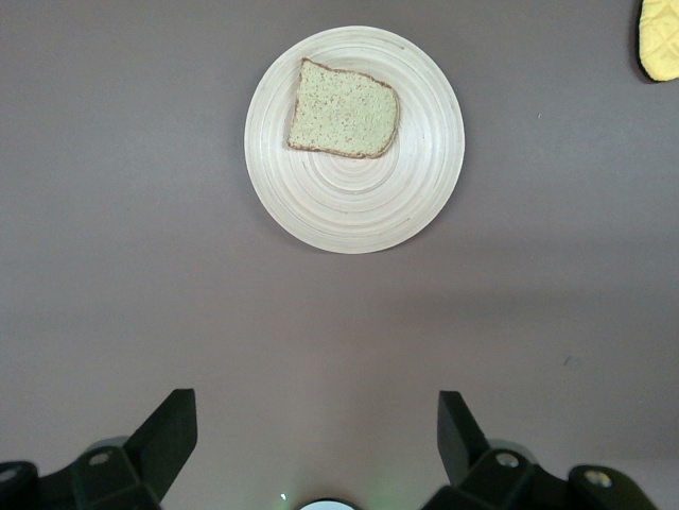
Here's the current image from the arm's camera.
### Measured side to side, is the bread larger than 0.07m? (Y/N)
Y.

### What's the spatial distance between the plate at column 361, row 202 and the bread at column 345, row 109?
0.129m.

